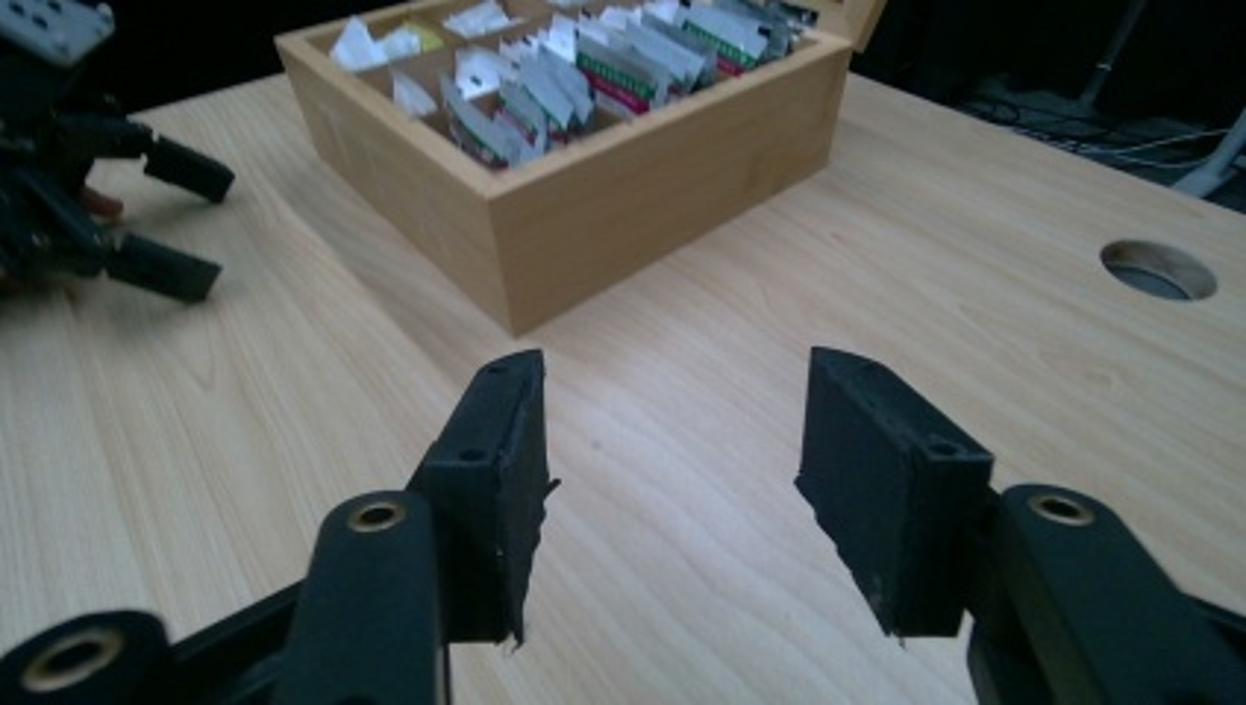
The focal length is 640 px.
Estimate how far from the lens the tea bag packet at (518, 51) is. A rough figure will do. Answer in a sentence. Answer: It's 343 mm away.
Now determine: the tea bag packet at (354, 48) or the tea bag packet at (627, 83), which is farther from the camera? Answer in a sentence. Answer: The tea bag packet at (354, 48) is further.
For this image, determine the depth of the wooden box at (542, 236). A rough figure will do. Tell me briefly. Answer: About 267 mm.
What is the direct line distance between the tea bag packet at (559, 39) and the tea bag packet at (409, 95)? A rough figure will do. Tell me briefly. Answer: 93 mm or so.
